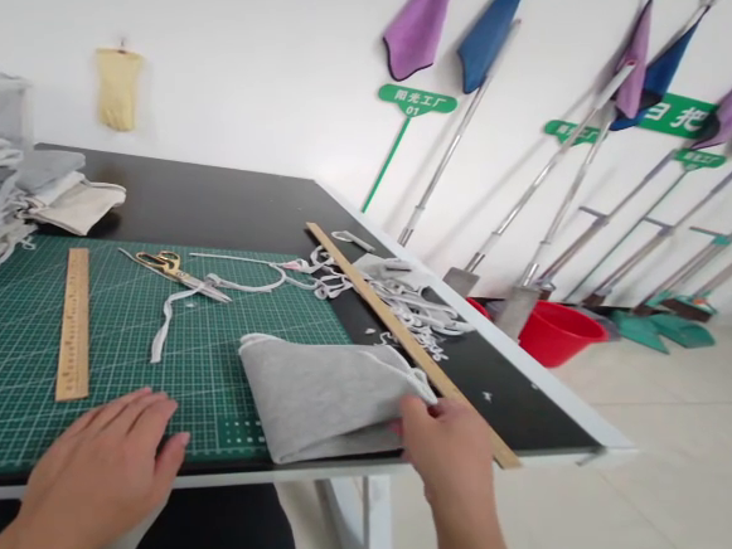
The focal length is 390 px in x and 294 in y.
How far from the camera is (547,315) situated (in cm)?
214.4

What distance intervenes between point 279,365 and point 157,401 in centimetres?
12.5

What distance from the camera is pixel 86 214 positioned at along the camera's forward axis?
58.0 cm

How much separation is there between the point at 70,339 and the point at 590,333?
85.26 inches

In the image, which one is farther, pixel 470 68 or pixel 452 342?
pixel 470 68

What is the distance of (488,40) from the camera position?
4.288ft

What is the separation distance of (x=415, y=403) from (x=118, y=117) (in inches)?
52.33

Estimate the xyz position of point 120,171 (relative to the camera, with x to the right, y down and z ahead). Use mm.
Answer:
(-866, -478, 1167)

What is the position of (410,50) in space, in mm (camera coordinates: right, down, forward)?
(144, -949, 1189)

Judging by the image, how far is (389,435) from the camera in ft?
1.384

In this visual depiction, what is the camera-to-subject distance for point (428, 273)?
85.3cm

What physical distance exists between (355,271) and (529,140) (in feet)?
4.658

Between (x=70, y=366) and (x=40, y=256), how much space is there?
0.291m

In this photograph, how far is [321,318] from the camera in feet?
1.938

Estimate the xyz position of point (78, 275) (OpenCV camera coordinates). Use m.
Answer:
(-0.410, 0.007, 0.482)

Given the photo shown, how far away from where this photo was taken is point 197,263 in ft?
2.028

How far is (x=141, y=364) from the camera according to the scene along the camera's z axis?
1.290 ft

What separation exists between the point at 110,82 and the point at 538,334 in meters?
2.261

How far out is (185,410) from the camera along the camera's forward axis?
14.53 inches
